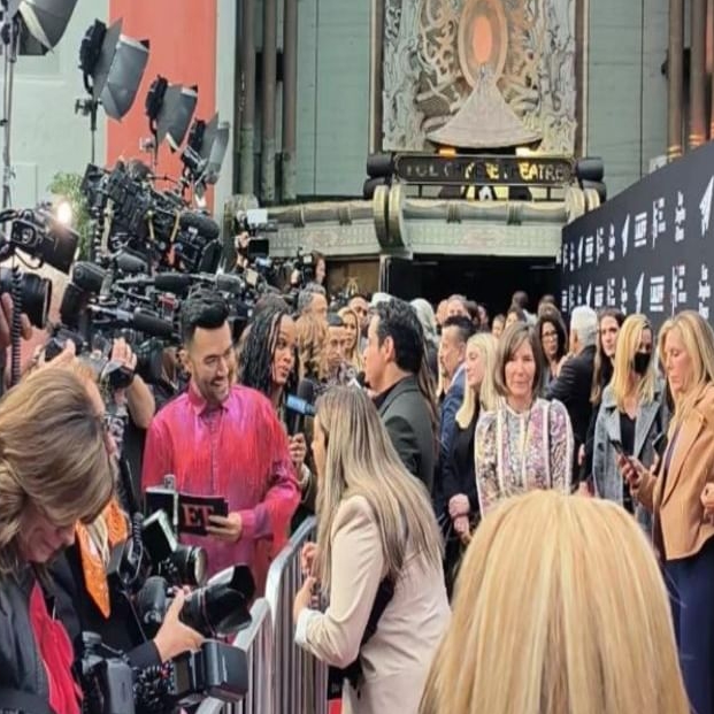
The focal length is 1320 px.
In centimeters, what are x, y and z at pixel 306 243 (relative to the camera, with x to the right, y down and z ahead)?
(-68, -153, 1775)

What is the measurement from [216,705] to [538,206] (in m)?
14.7

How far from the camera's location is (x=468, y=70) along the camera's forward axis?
19.9 m

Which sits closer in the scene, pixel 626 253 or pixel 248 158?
pixel 626 253

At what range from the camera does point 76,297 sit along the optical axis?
3.33 metres

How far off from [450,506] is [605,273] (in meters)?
4.83

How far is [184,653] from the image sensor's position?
228cm

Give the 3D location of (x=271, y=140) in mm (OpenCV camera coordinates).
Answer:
(-1319, -3351, 20509)

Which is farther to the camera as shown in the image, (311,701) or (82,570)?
(311,701)

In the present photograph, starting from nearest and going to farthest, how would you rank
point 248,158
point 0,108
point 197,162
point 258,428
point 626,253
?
point 258,428 → point 626,253 → point 197,162 → point 0,108 → point 248,158

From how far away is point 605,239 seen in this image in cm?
980

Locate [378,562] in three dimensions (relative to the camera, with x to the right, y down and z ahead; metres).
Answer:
(0.05, 0.46, 2.99)

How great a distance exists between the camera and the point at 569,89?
66.3 feet

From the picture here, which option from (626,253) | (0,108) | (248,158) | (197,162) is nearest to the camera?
(626,253)

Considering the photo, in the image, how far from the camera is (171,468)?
400 cm

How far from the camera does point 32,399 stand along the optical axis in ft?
6.49

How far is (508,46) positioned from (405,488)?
695 inches

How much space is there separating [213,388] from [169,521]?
885mm

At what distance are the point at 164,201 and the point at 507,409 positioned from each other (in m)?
2.14

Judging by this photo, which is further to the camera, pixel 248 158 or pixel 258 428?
pixel 248 158

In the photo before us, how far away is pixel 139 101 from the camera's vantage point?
1597 cm

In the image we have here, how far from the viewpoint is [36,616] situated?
194 centimetres

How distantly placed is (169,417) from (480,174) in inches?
545
